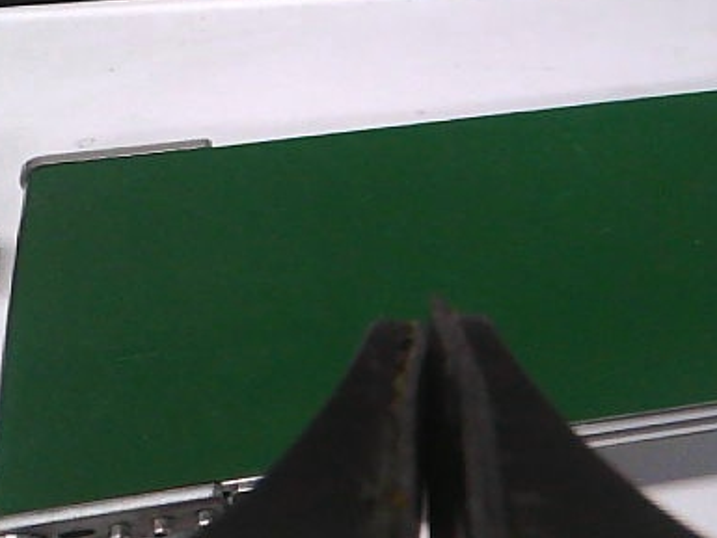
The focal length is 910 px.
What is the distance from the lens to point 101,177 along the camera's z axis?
15.48 inches

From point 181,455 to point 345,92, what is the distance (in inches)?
9.85

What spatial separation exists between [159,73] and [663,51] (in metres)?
0.294

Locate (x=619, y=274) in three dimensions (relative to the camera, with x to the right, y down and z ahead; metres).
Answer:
(0.103, 0.002, 0.359)

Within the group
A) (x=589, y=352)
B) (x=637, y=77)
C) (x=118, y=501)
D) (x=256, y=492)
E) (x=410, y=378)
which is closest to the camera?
(x=256, y=492)

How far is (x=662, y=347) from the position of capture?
34.1 centimetres

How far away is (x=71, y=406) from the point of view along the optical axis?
0.338m

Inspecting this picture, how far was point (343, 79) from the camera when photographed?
1.689 ft

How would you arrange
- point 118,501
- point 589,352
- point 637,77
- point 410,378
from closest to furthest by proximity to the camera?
point 410,378
point 118,501
point 589,352
point 637,77

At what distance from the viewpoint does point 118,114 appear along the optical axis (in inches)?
19.83

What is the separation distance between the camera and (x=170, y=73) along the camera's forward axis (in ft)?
1.708

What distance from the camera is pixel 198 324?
13.94 inches

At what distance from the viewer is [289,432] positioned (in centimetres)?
33.5

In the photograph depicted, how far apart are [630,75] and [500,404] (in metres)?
0.457

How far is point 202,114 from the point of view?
1.648 feet

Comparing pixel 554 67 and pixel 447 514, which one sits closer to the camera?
pixel 447 514

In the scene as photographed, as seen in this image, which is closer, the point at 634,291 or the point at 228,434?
the point at 228,434

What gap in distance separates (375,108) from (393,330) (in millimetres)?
398

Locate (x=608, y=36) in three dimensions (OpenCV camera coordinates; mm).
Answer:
(149, -139, 528)

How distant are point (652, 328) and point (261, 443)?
0.493ft

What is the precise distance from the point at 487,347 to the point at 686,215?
0.293 meters

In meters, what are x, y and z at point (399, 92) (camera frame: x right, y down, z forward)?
(0.023, -0.100, 0.508)
